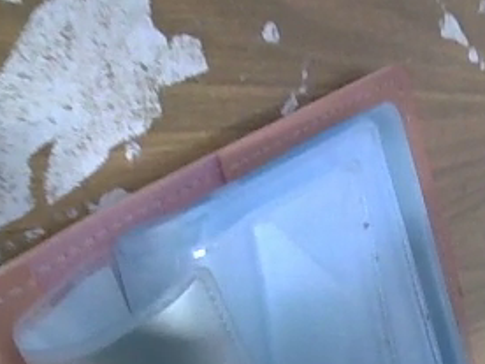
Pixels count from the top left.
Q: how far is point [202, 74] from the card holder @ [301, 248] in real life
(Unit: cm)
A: Approximately 4.2 cm.
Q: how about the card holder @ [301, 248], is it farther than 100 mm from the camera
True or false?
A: True.
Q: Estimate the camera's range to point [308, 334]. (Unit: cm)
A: It's 14.5 cm away.
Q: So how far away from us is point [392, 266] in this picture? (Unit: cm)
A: Point [392, 266] sits about 16.4 cm away.
